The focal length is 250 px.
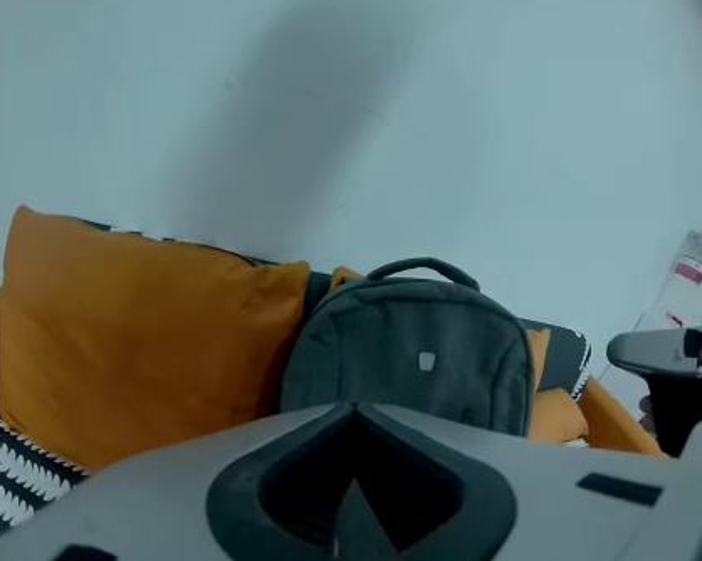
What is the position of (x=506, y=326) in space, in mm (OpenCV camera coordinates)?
(193, 58, 284)

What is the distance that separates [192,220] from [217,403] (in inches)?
12.17

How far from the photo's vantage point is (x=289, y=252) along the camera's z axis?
0.46 meters

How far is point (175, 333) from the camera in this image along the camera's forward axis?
27.2 cm

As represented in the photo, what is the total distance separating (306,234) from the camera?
44.7cm

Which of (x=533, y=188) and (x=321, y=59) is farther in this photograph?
(x=533, y=188)

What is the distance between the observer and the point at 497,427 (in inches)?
11.12

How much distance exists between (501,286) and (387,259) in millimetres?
312

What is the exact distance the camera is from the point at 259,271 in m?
0.34

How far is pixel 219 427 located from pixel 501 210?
0.64 metres

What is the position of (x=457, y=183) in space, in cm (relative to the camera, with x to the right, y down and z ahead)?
(20.5, -18.6, 44.8)

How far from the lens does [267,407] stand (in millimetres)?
327

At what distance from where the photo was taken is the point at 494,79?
1.206 feet

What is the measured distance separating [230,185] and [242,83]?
17.1cm

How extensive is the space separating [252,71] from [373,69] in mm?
196

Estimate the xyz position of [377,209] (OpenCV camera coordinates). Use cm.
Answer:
(4.7, -13.0, 44.7)

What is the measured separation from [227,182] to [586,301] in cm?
106.5

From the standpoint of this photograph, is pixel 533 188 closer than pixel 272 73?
No

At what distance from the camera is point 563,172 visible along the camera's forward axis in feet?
1.53

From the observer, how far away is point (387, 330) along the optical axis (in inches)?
11.59
